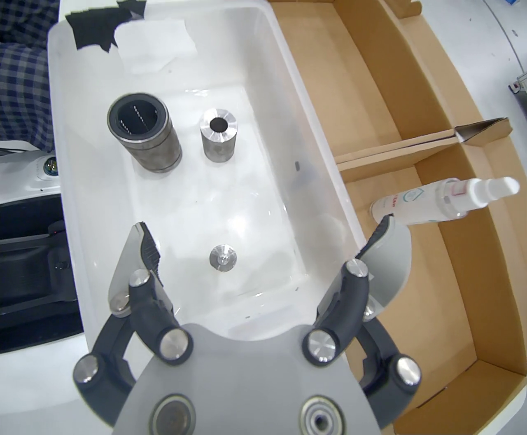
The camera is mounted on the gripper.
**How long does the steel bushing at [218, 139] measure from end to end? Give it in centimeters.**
roughly 5.9 centimeters

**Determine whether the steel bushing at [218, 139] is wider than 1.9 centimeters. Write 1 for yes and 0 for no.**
1

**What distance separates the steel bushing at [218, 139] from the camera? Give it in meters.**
roughly 0.194 meters

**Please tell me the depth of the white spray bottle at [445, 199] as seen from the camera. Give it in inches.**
roughly 6.6 inches

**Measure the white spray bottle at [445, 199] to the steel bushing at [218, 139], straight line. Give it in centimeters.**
roughly 21.8 centimeters

